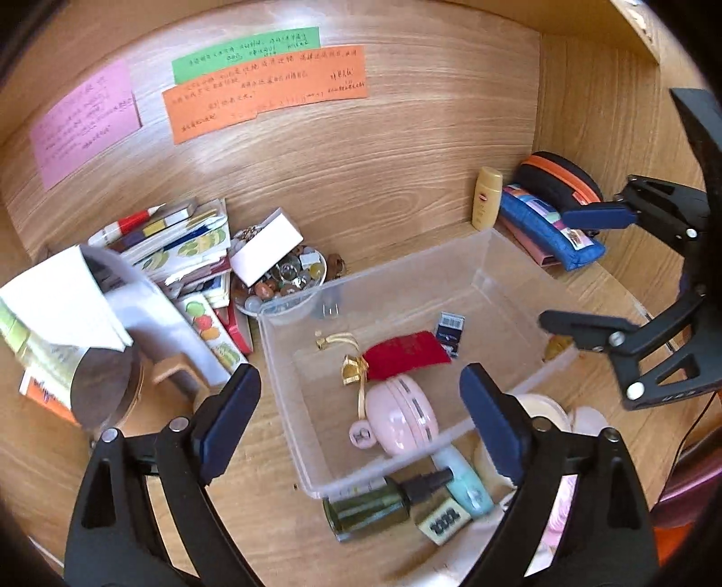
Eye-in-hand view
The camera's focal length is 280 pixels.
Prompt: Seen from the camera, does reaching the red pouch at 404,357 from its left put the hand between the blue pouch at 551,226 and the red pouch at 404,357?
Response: No.

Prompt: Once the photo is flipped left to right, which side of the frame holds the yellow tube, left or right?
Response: Left.

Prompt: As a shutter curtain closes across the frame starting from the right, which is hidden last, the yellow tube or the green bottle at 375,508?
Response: The green bottle.

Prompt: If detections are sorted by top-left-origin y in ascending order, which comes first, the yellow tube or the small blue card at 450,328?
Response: The yellow tube.

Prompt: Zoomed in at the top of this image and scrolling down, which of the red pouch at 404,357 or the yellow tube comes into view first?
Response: The yellow tube.

